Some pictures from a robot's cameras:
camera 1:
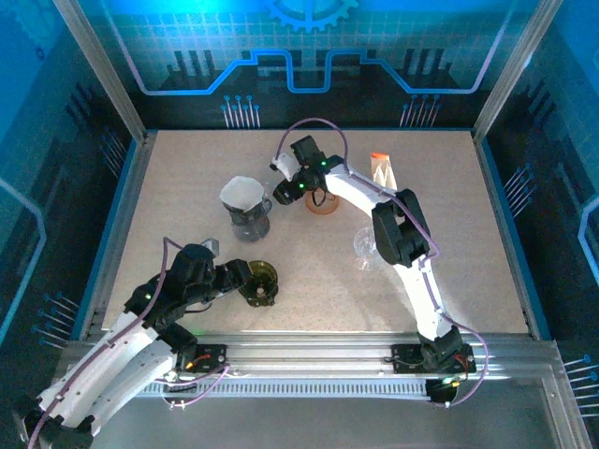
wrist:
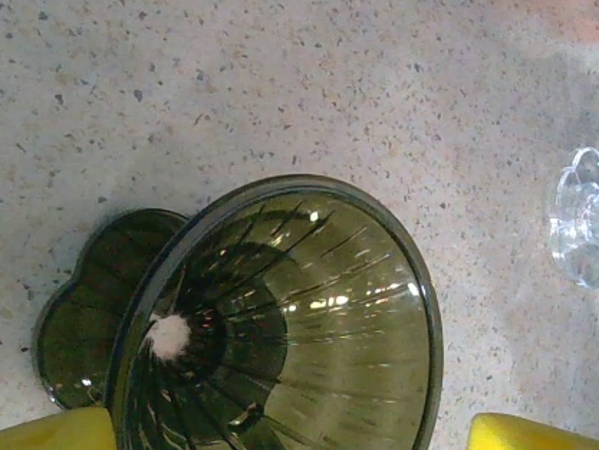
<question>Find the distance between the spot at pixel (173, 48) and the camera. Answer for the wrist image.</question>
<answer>207 millimeters.</answer>
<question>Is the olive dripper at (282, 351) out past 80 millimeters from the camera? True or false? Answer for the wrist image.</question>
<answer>True.</answer>
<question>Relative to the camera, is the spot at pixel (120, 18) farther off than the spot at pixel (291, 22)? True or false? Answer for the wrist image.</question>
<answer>False.</answer>
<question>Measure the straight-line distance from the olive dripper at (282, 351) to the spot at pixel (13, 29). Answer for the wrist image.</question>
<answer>136 millimeters.</answer>
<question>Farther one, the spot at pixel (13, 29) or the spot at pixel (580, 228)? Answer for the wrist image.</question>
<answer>The spot at pixel (580, 228).</answer>
